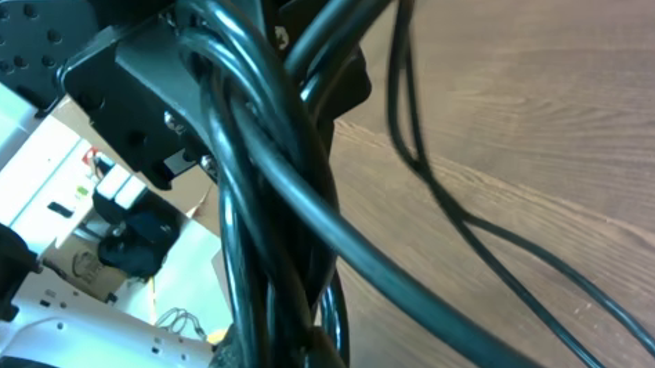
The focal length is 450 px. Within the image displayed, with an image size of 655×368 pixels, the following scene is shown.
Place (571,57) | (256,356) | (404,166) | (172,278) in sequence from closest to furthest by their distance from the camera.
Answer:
1. (256,356)
2. (571,57)
3. (404,166)
4. (172,278)

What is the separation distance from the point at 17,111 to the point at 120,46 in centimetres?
14.7

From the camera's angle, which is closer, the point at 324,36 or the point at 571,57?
the point at 324,36

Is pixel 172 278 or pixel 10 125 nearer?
pixel 10 125

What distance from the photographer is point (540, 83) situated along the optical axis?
626 mm

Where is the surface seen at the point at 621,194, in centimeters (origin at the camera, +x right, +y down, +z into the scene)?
(28.3, 1.0, 45.5)

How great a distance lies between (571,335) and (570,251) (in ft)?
0.28

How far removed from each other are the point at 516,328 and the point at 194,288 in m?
2.62

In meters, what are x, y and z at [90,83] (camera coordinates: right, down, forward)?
(-0.076, -0.032, 0.138)

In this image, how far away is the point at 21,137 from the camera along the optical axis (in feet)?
0.80

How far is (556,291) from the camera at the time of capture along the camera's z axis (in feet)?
1.44

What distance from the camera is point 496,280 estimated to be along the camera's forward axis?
48.9 cm

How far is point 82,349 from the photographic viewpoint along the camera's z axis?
0.37 meters

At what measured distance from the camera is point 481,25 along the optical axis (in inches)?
32.20

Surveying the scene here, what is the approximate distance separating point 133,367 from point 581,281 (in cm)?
41.4

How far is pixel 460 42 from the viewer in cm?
83.0

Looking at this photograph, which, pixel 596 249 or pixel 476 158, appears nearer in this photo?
pixel 596 249

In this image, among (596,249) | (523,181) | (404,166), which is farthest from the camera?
(404,166)

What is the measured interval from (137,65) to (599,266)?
0.44m

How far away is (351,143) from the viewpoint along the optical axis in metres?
0.88

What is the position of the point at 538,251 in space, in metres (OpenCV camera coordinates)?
(0.215, 0.069, 0.476)

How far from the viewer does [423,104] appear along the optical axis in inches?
31.15

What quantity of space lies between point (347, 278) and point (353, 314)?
65 mm
